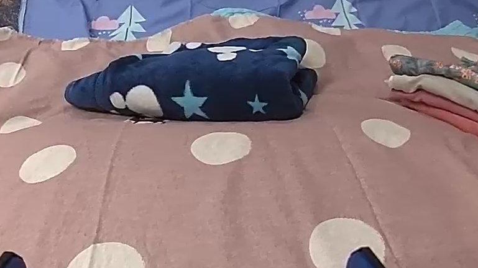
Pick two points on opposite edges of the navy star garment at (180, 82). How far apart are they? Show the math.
Physical span ≈ 42.4 cm
Endpoints: (65, 88), (318, 76)
Span in the image = sqrt((318 - 65)^2 + (88 - 76)^2) = 253 px
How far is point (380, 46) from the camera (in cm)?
70.6
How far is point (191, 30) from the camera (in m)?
0.78
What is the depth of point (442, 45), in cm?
71.9
